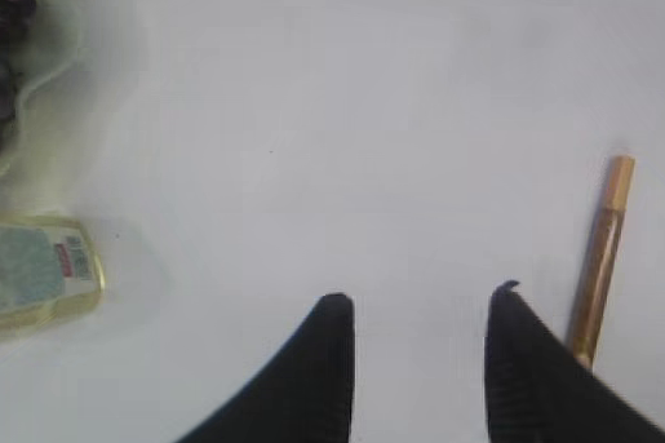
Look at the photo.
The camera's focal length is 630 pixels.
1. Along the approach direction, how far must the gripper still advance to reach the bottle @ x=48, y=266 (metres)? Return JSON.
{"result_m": 0.17}
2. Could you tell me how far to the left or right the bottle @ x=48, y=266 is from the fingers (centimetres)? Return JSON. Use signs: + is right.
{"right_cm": -18}
